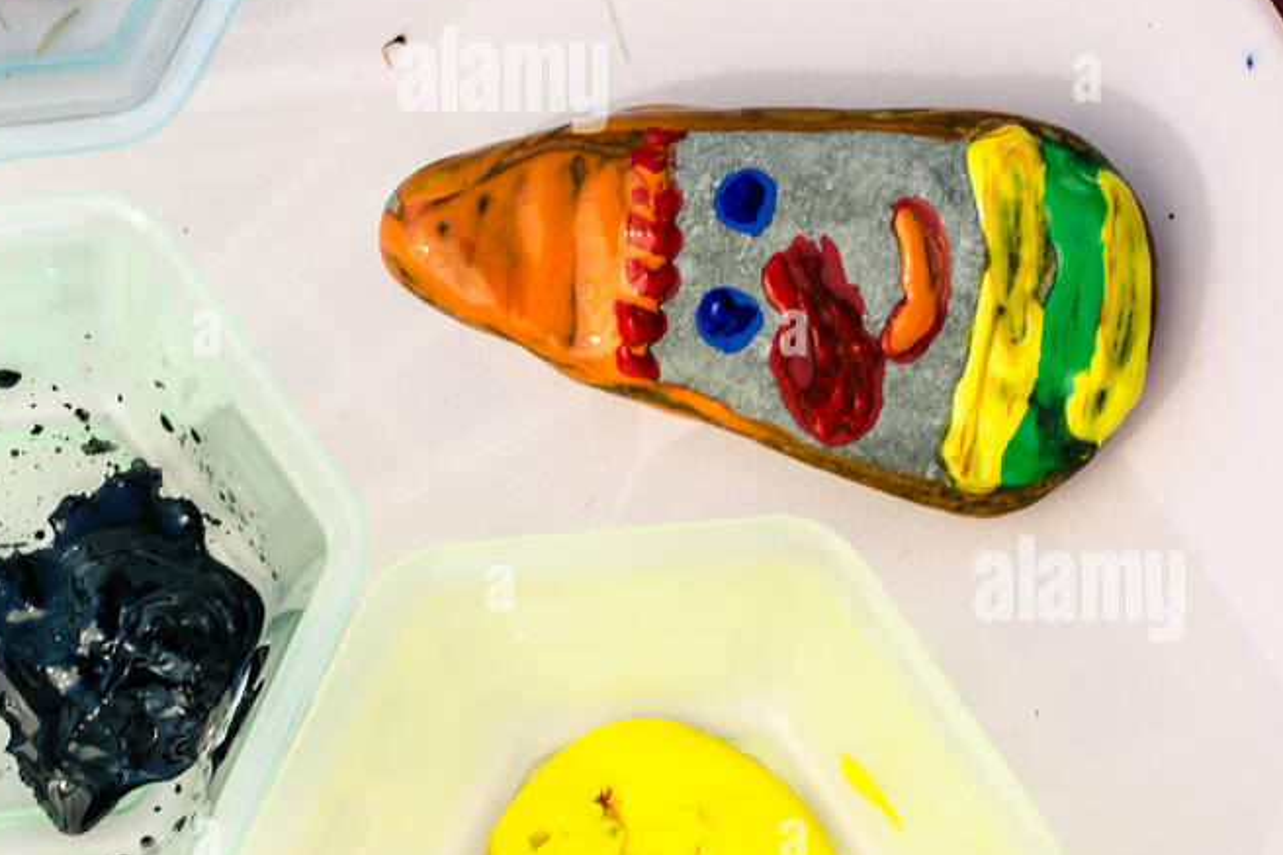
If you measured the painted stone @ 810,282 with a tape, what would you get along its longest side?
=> 77 millimeters.
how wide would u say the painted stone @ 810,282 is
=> 34 millimeters.
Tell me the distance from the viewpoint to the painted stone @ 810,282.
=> 252 millimeters.
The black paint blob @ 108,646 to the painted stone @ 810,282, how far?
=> 83 millimeters.
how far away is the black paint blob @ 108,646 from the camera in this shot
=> 268 millimeters.
